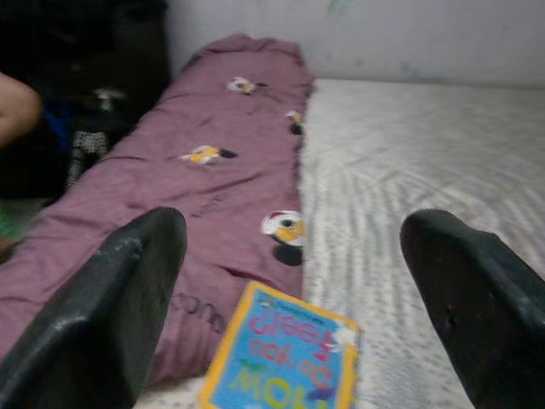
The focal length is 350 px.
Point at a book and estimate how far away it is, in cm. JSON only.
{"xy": [286, 357], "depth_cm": 40.6}
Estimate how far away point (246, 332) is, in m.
0.418
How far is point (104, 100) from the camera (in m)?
1.212
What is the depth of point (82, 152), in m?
1.202
